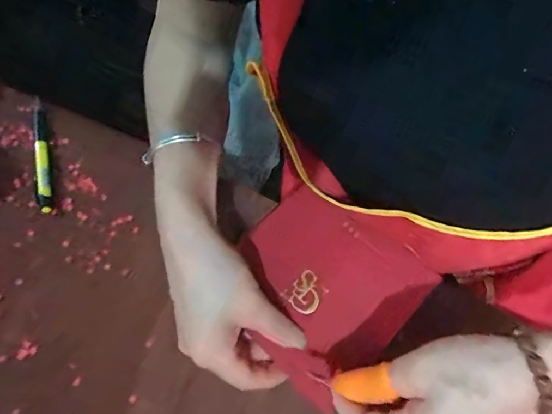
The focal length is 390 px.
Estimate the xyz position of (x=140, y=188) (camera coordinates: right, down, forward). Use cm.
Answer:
(-13.1, -1.8, 39.1)

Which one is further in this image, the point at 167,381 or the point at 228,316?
the point at 167,381

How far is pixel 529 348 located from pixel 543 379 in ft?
0.048

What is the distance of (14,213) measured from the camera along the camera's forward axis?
1.237ft

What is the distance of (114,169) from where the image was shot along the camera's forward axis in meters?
0.397

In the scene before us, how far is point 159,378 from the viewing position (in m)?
0.322

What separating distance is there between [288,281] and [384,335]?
8.8 cm

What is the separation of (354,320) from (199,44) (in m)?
0.246

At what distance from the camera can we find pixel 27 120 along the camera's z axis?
41.9cm

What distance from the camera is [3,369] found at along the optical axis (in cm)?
33.5

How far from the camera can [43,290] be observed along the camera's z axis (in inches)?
13.93

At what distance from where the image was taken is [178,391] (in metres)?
0.321

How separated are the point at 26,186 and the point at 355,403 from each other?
0.353 meters

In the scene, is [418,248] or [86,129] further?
[86,129]

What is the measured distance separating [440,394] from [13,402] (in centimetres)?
32.4

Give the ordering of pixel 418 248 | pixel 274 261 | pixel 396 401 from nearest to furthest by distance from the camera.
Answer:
pixel 396 401 < pixel 418 248 < pixel 274 261

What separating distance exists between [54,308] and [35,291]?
2.3 cm

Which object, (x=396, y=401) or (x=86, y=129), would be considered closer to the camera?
(x=396, y=401)

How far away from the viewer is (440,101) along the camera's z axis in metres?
0.189

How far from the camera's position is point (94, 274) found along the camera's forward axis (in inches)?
13.97

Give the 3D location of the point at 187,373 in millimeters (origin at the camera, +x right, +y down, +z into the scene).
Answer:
(-71, 135, 322)

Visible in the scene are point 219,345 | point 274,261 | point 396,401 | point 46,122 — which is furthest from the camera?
point 46,122

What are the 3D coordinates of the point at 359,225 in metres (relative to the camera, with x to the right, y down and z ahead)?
(0.070, 0.016, 0.321)
